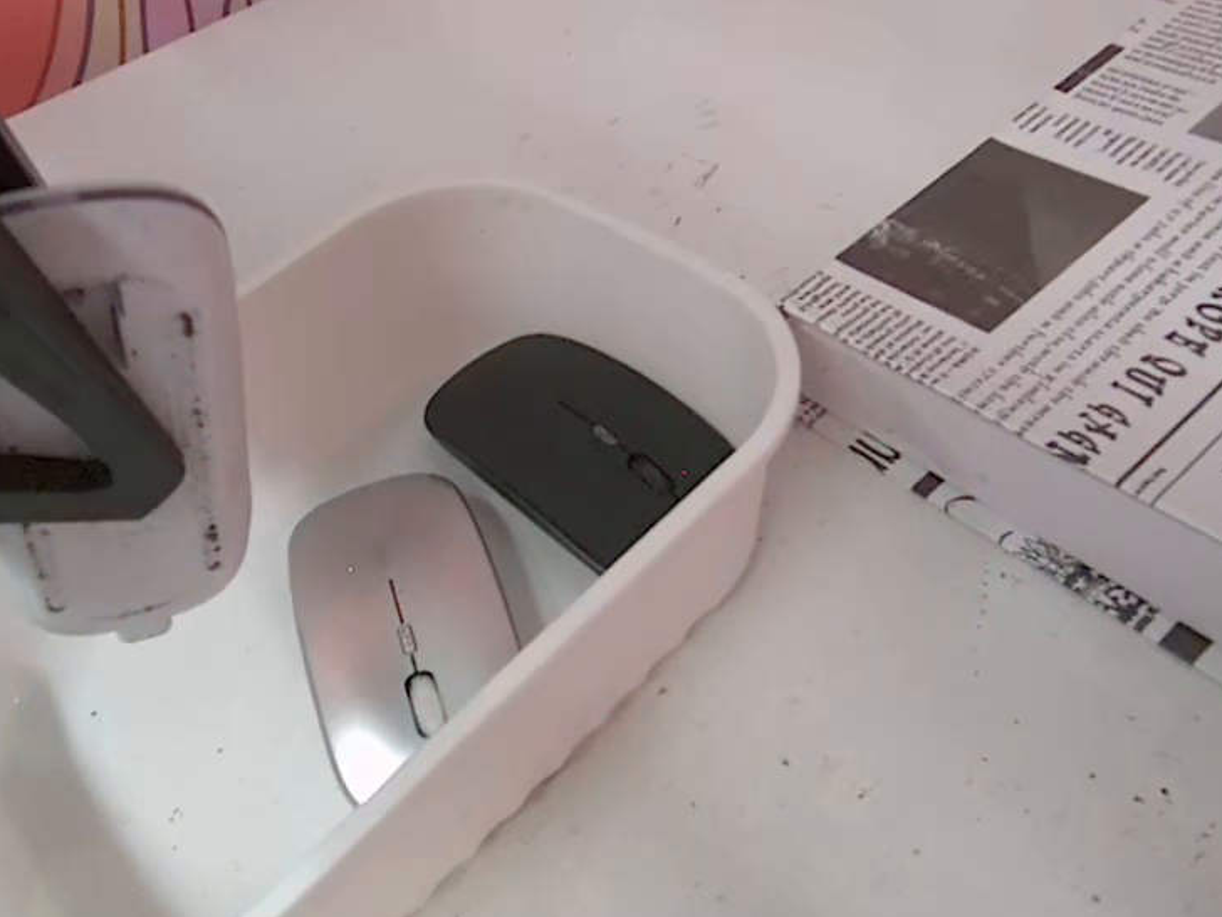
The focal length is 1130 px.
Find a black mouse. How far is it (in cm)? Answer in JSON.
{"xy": [558, 422], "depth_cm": 34.6}
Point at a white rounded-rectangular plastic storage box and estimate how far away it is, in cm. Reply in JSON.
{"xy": [131, 857], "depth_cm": 30.0}
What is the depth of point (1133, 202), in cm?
34.3
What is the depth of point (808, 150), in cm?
46.1
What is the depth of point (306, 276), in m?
0.373
